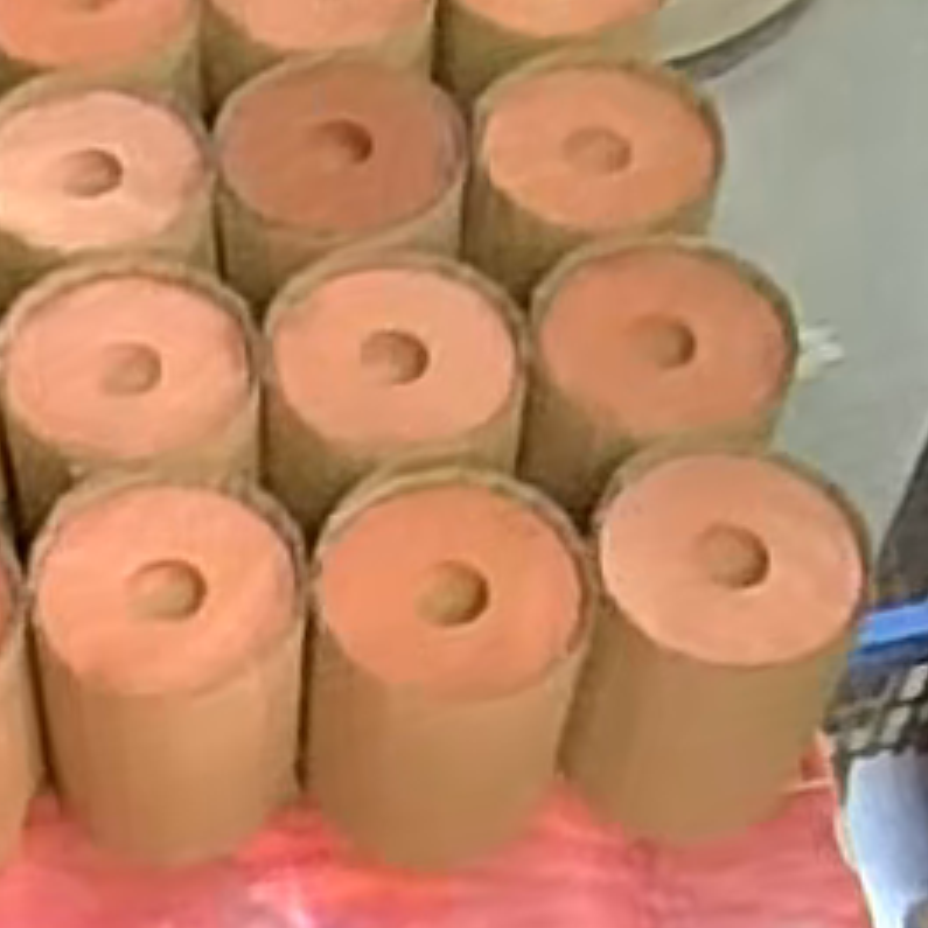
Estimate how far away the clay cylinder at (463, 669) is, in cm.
71.8
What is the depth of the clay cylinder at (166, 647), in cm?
72.2
